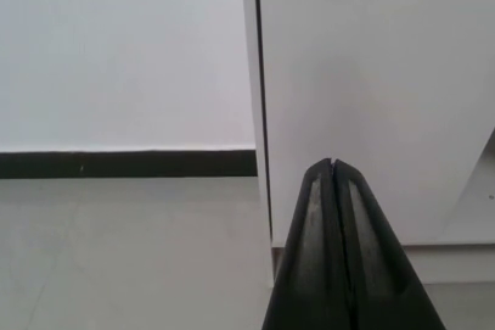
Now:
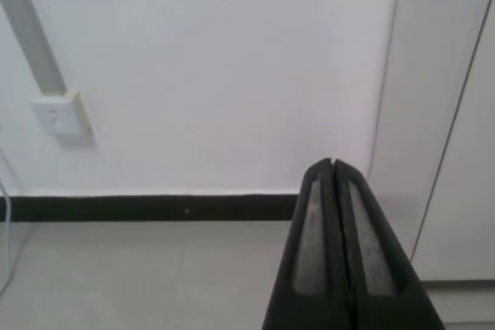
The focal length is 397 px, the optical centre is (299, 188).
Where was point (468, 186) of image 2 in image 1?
[300, 148]
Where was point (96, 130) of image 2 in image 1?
out of view
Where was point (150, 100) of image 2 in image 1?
out of view
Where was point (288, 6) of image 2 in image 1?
out of view
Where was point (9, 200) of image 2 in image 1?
out of view
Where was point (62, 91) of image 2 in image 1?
out of view
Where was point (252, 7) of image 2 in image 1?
out of view
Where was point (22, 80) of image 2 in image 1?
out of view
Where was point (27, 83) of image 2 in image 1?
out of view
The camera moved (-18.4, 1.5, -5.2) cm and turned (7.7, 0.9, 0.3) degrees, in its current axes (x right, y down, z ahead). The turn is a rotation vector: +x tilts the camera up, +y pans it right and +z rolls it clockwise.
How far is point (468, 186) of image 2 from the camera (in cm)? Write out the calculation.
Match in image 1: (300, 148)
Lens distortion: small
With the camera's turn undone = (300, 148) rotated by (-7.7, -0.9, -0.3) degrees = (294, 202)
Shift in x = 294 - 468 = -174 px
Pixels from centre = 294 - 299 = -5 px
Depth = (focal length · move right - pixels from centre · move ahead) / shift = (397 · (-18.4) - (-5) · (-5.2)) / (-174) = (-7304.8 - 26) / (-174) = -7330.8 / (-174) = 42.1 cm
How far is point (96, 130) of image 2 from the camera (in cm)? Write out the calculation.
Match in image 1: out of view, so can't triangulate
Estimated depth ≈ 60.1 cm
